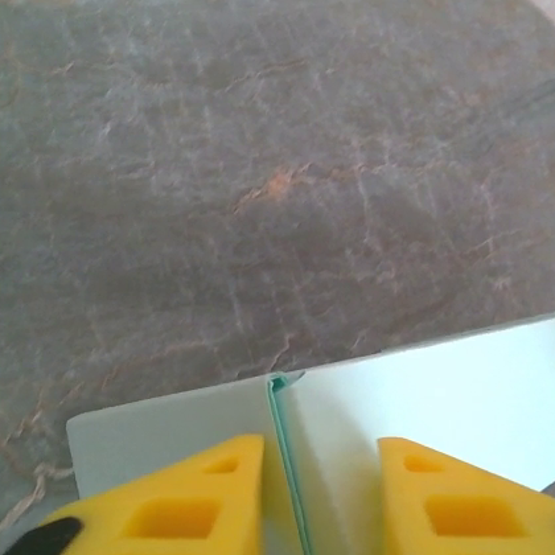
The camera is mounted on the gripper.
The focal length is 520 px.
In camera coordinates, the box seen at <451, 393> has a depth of 0.116 m.
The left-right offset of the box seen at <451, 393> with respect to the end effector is 0.030 m to the right.
